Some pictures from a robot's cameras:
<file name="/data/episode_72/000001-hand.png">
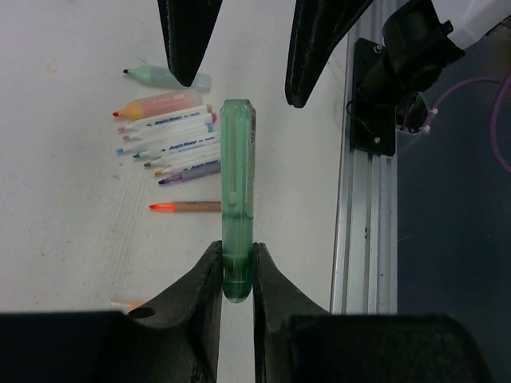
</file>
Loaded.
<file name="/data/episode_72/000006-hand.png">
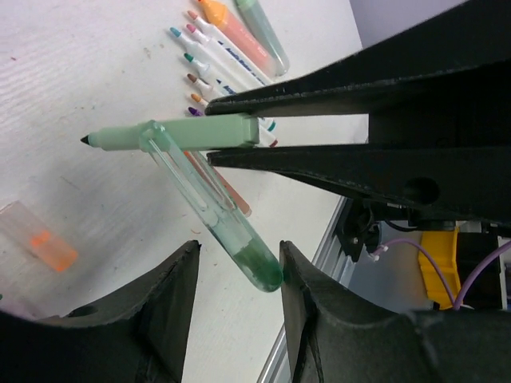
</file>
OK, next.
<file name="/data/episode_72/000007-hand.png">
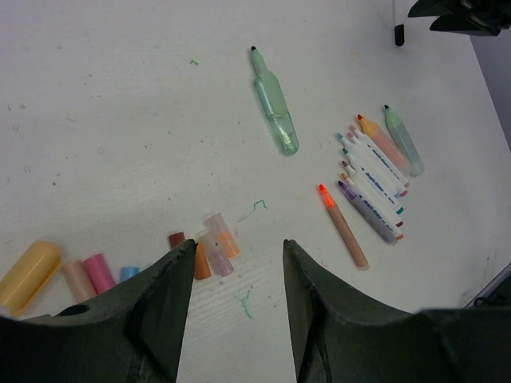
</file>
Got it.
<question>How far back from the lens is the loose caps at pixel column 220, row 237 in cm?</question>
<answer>About 25.8 cm.</answer>
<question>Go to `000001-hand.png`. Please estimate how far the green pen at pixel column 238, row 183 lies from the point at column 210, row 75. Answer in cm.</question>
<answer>About 32.6 cm.</answer>
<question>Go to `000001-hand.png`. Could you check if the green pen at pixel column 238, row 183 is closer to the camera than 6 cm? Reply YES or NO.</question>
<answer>NO.</answer>
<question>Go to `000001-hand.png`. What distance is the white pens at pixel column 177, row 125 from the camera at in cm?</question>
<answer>About 36.4 cm.</answer>
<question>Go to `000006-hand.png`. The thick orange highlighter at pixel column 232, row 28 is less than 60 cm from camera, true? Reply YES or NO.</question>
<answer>YES.</answer>
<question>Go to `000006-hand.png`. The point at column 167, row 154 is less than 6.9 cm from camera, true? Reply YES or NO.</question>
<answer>NO.</answer>
